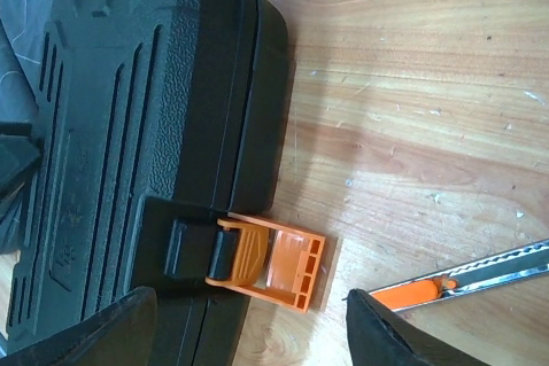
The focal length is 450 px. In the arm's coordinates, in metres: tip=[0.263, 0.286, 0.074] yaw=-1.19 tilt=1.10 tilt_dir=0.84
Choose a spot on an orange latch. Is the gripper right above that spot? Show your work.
Orange latch: at (288, 283)
Spot straight below the gripper: (345, 292)
Offset right in the image ≈ -0.026 m
Offset up in the image ≈ 0.003 m
Image right, in the arm's axes = (cos(yaw), sin(yaw)) = (cos(-1.19), sin(-1.19)) = (0.372, -0.928)
Image up, in the arm's axes = (-sin(yaw), cos(yaw)) = (0.928, 0.372)
Move = offset right · image right + offset up · image up = -0.026 · (0.372, -0.928) + 0.003 · (0.928, 0.372) = (-0.007, 0.025) m
New position = tip + move = (0.263, 0.286) + (-0.007, 0.025) = (0.256, 0.311) m
Distance to move = √((-0.007)² + 0.025²) = 0.026 m
Lined up (within 0.02 m)? 0.026 ≥ 0.02, so no
